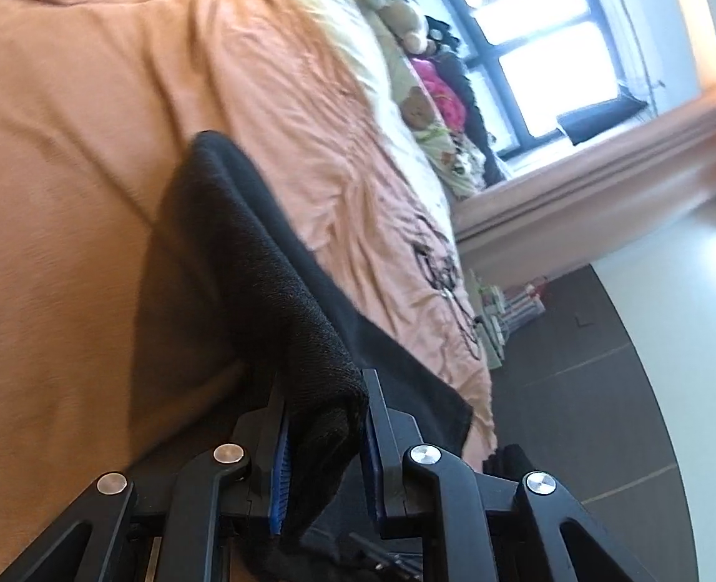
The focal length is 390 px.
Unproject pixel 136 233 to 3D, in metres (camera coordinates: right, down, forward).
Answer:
(-0.145, -0.037, 0.220)

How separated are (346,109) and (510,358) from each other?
165.6cm

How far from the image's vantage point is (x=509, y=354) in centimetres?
200.0

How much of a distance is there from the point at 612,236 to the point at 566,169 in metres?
0.582

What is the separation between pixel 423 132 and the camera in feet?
5.465

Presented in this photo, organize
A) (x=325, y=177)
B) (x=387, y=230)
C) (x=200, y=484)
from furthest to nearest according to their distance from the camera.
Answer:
1. (x=387, y=230)
2. (x=325, y=177)
3. (x=200, y=484)

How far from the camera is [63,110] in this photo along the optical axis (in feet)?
0.591

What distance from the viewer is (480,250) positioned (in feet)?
6.381

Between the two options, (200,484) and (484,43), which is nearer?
(200,484)

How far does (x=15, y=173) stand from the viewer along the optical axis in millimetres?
141

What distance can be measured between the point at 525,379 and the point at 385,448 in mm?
2025

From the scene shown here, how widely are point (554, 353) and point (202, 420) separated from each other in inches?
79.67

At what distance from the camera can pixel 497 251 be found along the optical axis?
194.5 cm

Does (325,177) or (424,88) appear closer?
(325,177)

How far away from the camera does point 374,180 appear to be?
76.4 centimetres

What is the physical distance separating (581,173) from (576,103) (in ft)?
3.722

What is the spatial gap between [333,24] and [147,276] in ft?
3.059

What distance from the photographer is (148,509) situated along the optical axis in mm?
59

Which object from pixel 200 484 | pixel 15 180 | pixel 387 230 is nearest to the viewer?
pixel 200 484

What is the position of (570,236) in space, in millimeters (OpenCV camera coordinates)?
(1160, -283, 1846)

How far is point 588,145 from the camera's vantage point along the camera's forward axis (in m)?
1.577

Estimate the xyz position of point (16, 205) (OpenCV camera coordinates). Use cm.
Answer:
(-18.0, -4.4, 13.9)
